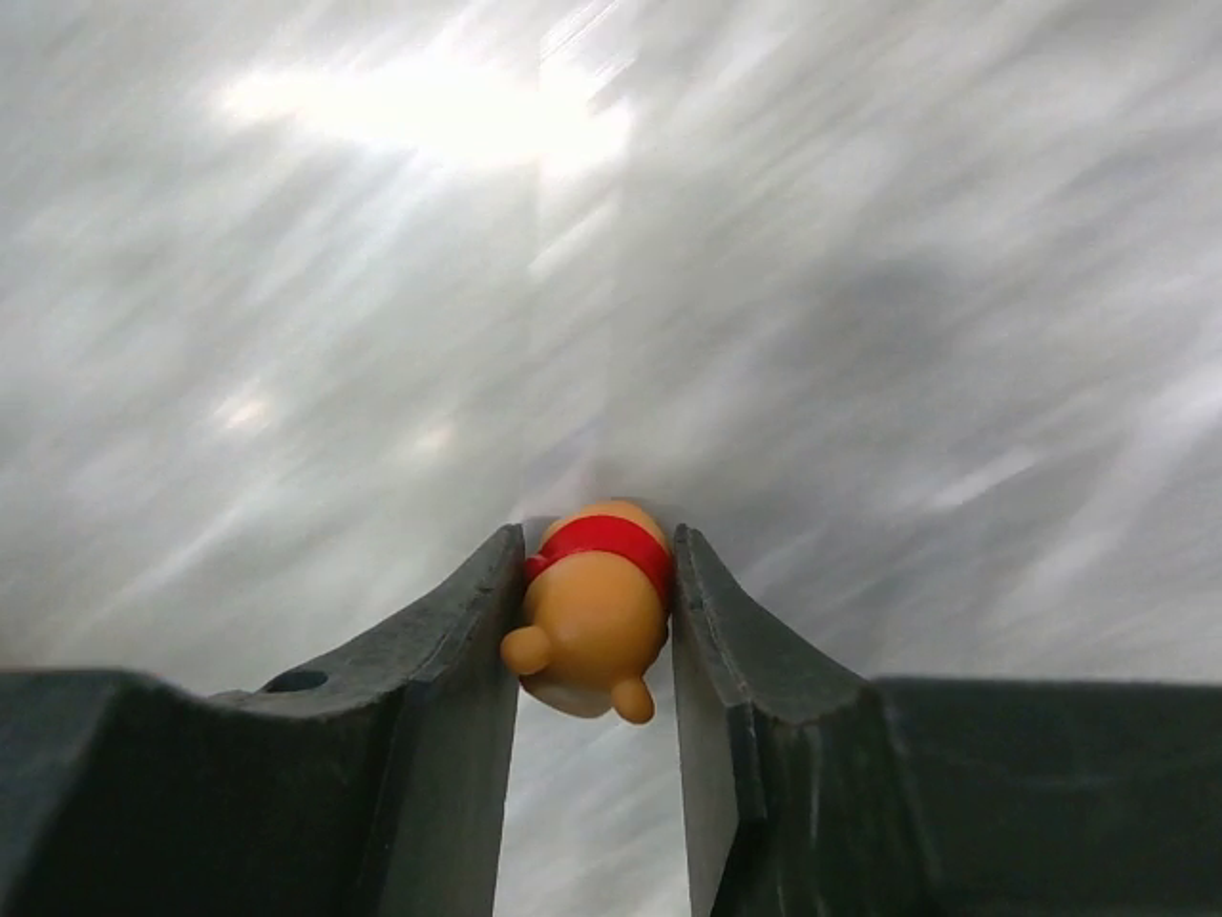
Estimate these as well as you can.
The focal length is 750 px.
> The small orange toy length?
[A] 70 millimeters
[B] 37 millimeters
[B]
